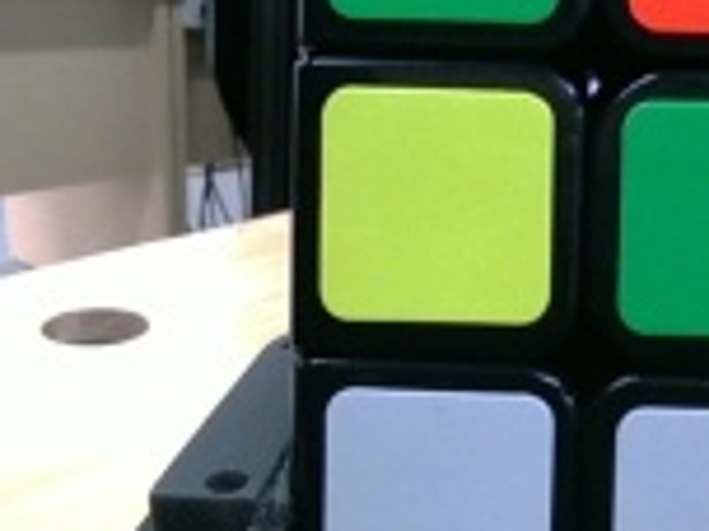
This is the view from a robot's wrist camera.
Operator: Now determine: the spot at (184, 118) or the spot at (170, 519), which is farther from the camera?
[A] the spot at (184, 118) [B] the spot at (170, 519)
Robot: [A]
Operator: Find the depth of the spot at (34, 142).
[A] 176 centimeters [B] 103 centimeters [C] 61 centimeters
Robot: [A]
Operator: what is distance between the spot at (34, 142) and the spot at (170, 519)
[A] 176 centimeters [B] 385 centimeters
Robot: [A]
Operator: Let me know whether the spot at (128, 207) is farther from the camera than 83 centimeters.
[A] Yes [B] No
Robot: [A]
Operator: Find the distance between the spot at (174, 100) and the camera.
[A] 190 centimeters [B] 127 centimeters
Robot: [A]
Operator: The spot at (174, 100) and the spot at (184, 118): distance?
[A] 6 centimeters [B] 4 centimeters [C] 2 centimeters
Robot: [B]
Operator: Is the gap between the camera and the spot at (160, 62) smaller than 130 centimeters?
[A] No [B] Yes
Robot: [A]
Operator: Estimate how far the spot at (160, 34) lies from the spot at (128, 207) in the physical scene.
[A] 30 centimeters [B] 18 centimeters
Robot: [A]
